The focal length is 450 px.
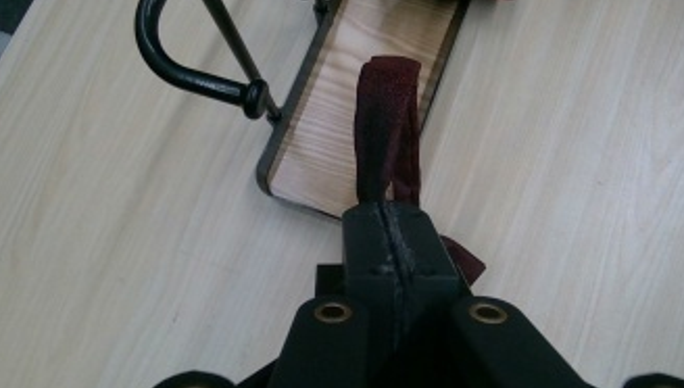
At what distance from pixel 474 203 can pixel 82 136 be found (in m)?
0.32

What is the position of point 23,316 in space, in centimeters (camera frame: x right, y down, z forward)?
(-24.2, 9.3, 33.6)

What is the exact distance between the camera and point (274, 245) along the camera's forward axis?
12.86 inches

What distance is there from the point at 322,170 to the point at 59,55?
26.2 cm

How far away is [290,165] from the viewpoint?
32.9cm

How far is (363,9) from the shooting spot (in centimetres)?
35.4

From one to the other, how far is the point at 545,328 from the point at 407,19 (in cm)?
24.2

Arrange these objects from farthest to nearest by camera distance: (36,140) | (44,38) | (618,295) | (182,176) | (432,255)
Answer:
(44,38), (36,140), (182,176), (618,295), (432,255)

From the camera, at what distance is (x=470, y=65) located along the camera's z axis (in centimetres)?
34.5

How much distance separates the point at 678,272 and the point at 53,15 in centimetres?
53.5

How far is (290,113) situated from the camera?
1.098ft

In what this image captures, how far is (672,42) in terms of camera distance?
1.083ft

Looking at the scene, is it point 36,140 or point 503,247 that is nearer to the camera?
point 503,247

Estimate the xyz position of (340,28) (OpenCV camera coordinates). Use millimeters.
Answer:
(-1, -128, 352)

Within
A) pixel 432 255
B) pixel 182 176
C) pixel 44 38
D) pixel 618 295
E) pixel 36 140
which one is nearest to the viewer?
pixel 432 255

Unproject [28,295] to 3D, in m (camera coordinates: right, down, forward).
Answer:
(-0.241, 0.078, 0.340)

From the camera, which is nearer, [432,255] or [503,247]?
[432,255]

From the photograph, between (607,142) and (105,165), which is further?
(105,165)

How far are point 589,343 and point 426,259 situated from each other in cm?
25.8

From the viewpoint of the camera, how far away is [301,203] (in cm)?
31.6

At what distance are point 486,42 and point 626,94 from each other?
0.11 meters

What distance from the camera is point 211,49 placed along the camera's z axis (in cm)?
37.6

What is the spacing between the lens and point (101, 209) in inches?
13.80
